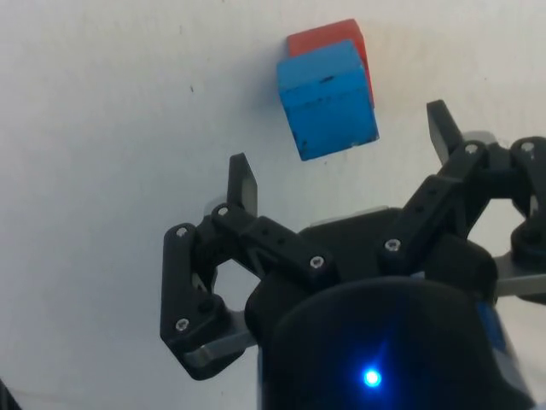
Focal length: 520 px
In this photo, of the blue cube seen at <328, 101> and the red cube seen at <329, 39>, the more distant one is the red cube.
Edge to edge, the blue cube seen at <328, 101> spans 48 mm.
